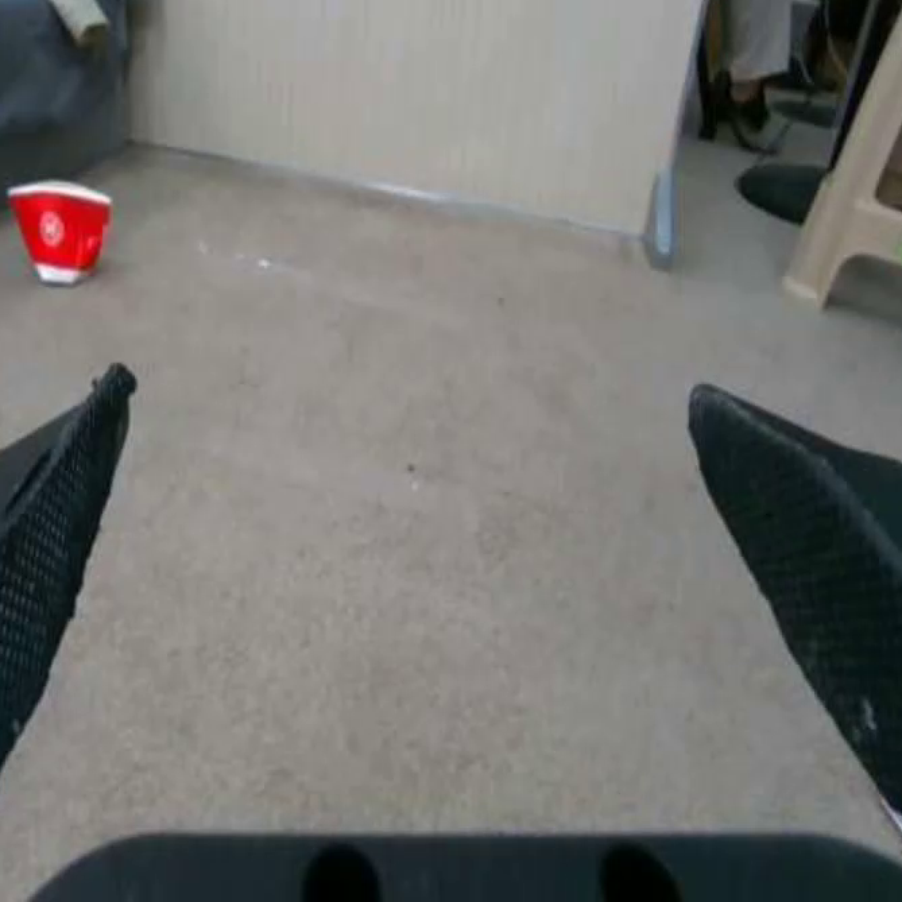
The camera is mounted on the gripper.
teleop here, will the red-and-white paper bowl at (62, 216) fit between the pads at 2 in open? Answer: No
